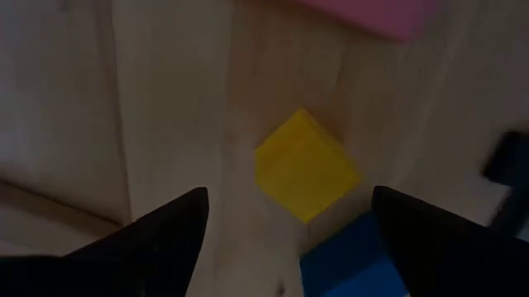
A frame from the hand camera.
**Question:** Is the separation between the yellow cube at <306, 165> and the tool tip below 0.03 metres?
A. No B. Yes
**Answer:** B

